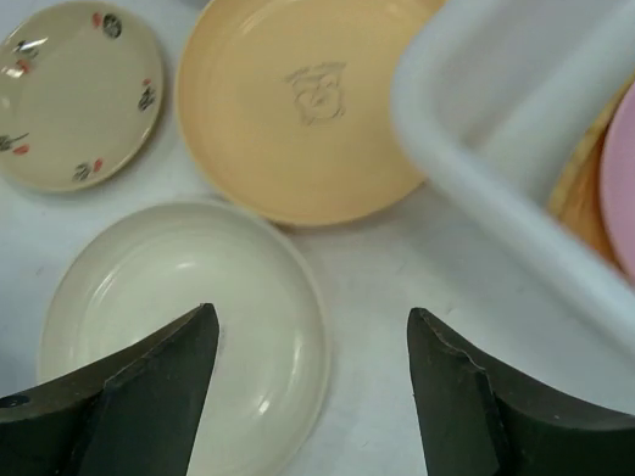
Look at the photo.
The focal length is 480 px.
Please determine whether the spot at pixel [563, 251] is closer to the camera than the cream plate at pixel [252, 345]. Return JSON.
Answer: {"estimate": true}
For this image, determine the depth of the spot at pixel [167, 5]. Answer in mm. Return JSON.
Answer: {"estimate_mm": 381}
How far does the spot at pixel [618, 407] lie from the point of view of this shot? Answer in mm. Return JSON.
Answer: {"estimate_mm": 271}
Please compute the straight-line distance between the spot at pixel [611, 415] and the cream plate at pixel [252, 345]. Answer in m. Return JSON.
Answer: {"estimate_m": 0.268}
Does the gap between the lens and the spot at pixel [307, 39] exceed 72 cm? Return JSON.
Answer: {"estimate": false}
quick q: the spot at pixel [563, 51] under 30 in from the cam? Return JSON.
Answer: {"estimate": true}
